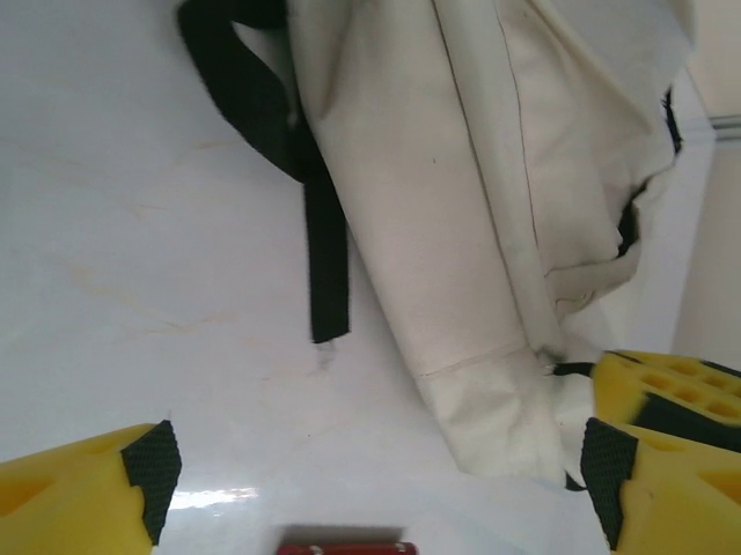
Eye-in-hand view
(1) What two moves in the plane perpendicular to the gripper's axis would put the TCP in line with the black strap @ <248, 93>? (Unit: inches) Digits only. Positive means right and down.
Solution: -1.9, -2.4
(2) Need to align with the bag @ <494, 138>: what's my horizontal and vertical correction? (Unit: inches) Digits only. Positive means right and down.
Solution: 1.9, -1.7
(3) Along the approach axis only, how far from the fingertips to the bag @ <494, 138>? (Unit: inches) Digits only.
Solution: 4.7
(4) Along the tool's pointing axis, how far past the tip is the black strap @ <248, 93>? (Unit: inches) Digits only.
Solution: 4.5
